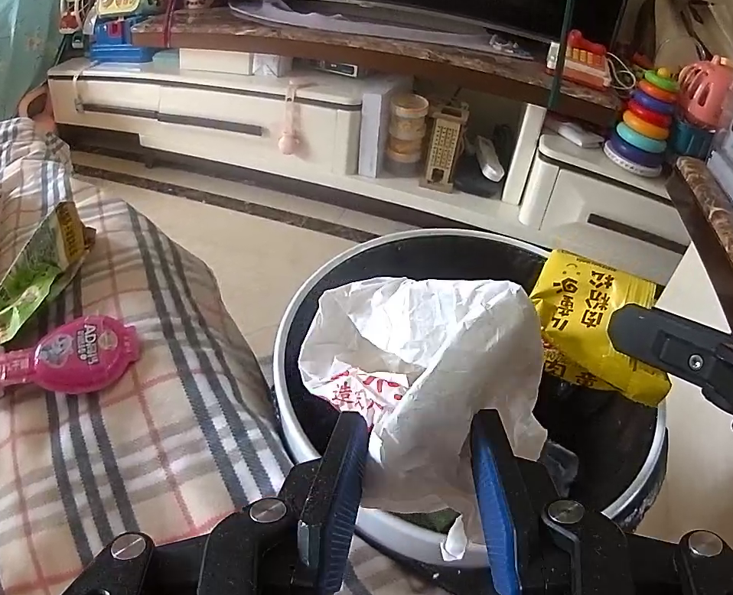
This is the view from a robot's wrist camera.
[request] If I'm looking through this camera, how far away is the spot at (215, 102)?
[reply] Roughly 1118 millimetres.
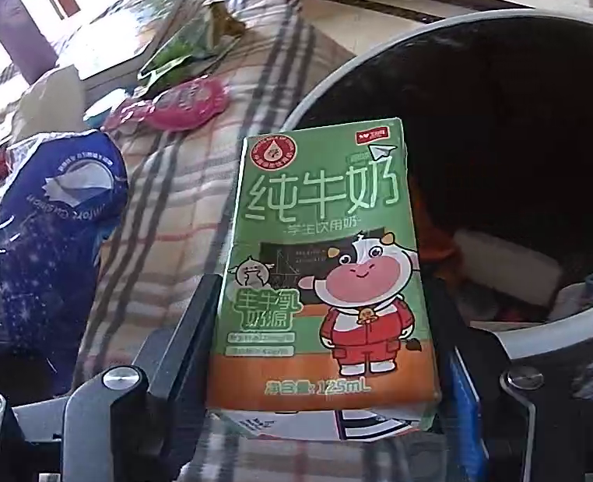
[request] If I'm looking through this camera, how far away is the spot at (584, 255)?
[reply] Roughly 271 millimetres.
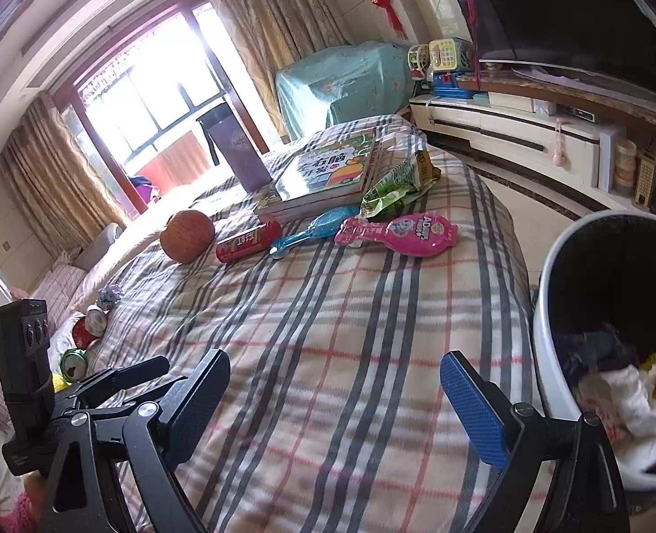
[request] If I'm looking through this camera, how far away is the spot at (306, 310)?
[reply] Roughly 228 millimetres.
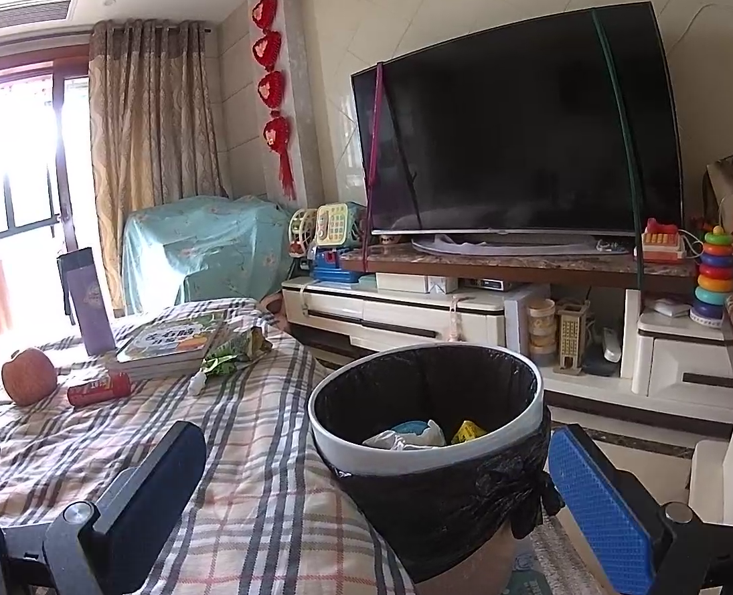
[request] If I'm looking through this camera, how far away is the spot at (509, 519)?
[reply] Roughly 284 millimetres.
